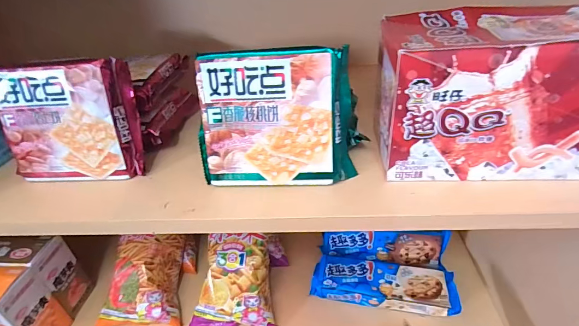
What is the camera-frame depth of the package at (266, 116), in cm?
31.5
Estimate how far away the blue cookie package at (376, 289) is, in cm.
54.2
